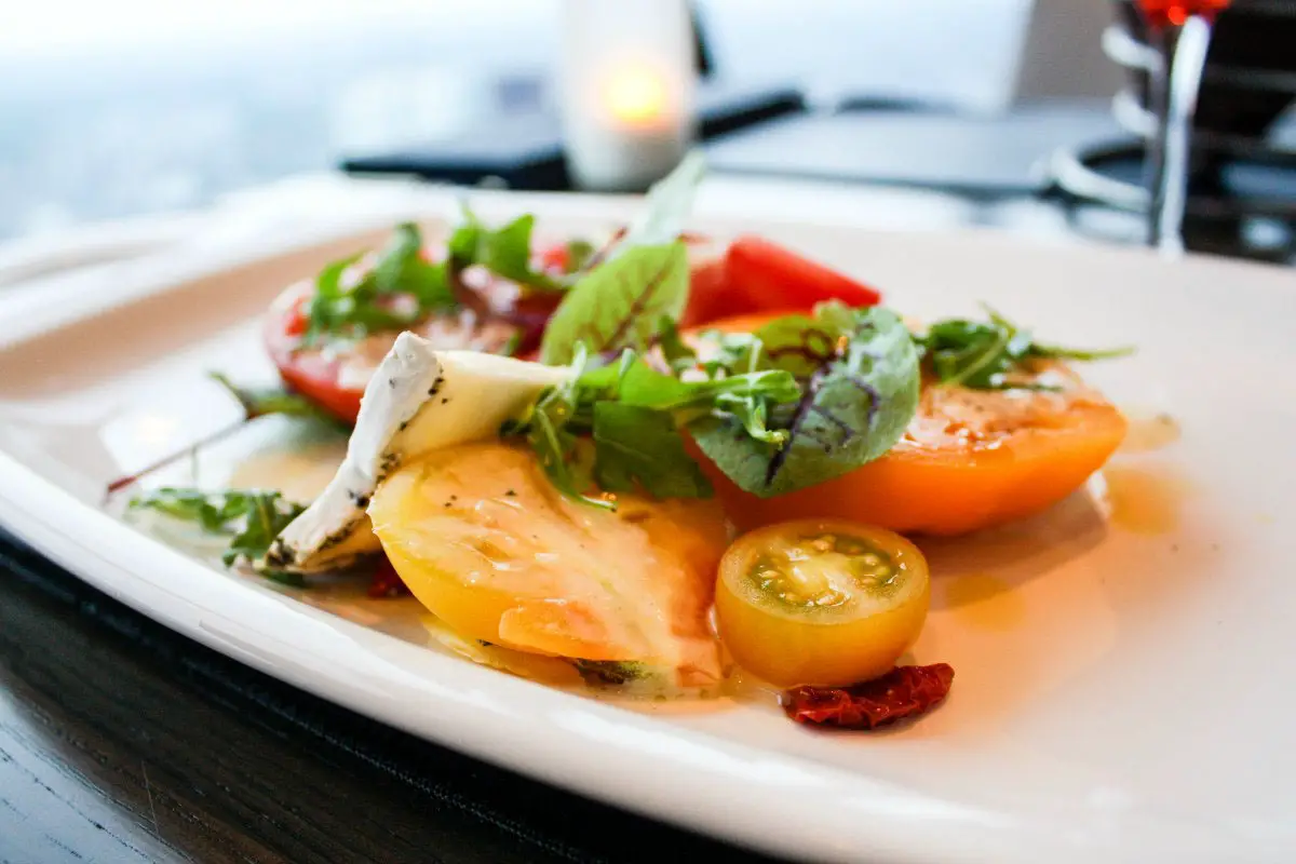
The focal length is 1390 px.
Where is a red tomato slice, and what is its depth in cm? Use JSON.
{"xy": [785, 280], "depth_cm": 27.9}
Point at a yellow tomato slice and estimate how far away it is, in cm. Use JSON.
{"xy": [553, 561], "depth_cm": 19.3}
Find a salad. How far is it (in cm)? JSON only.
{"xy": [652, 460], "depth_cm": 20.7}
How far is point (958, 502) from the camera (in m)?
0.22
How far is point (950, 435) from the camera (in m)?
0.22
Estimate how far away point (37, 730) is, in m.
0.19
